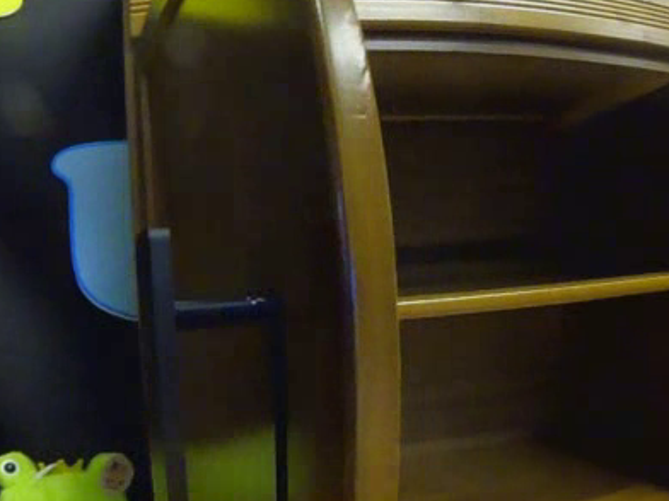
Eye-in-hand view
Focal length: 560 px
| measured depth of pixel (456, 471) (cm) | 71 |
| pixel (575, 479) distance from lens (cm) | 62 |
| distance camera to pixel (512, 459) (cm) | 73 |
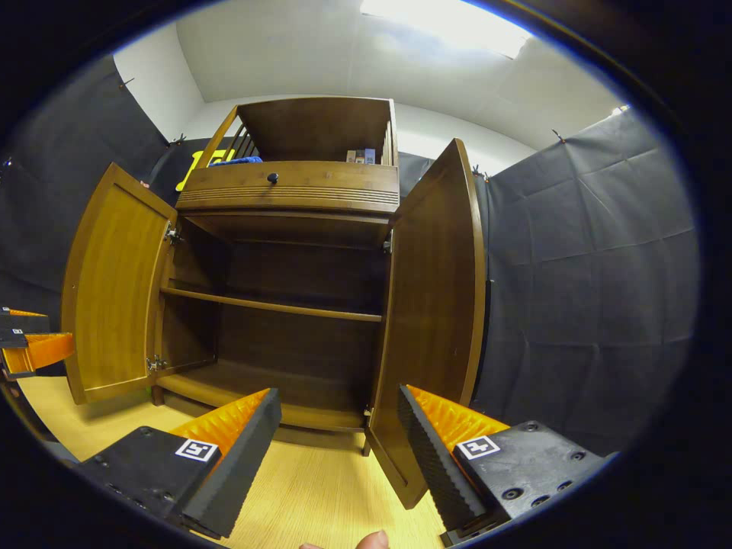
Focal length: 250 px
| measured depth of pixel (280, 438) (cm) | 44 |
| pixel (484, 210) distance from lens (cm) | 128 |
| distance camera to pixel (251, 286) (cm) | 79 |
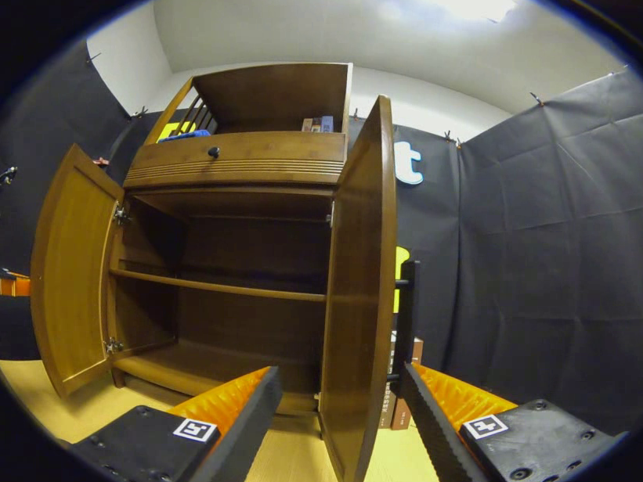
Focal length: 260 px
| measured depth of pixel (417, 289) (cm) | 19 |
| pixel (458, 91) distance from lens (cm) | 198 |
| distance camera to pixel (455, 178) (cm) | 121 |
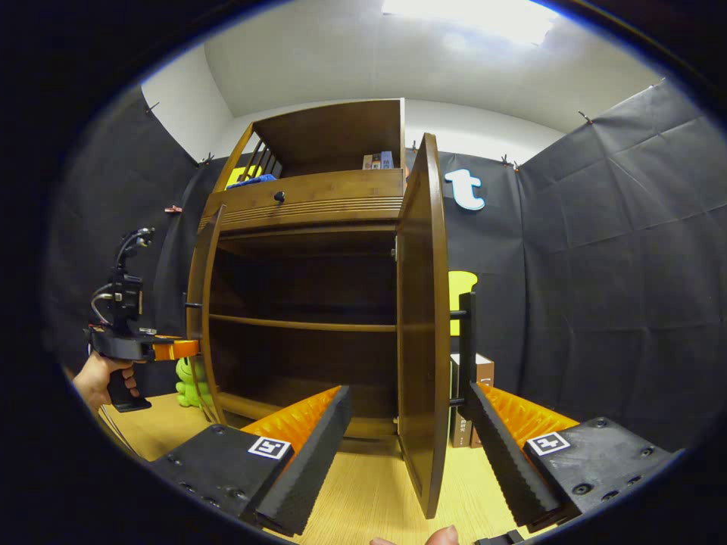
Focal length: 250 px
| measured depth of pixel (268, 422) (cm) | 9 |
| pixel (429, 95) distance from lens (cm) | 179 |
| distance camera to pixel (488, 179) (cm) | 115 |
